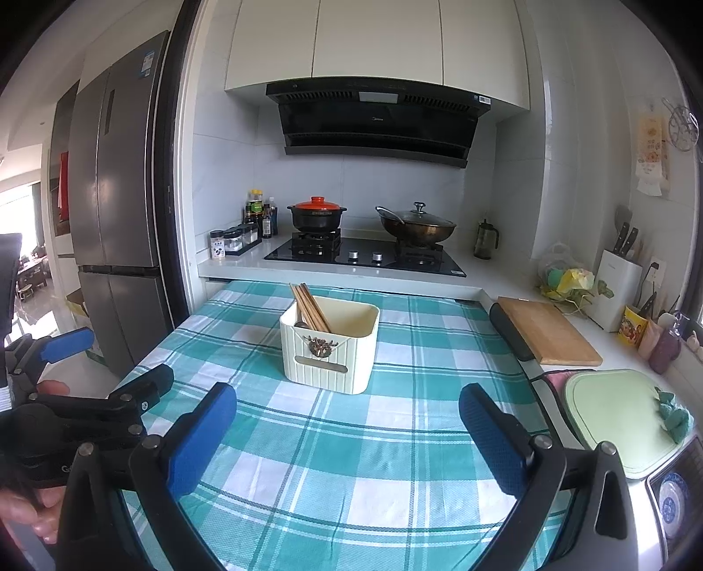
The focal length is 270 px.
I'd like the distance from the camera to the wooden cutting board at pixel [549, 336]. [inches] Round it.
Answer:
approximately 21 in
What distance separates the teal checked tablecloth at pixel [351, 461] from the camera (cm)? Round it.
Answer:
approximately 35 cm
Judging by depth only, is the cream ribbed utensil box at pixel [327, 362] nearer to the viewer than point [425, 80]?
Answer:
yep
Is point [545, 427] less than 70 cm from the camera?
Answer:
yep
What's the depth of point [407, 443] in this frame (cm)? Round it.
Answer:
approximately 38 cm
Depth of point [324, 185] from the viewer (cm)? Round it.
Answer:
approximately 130 cm
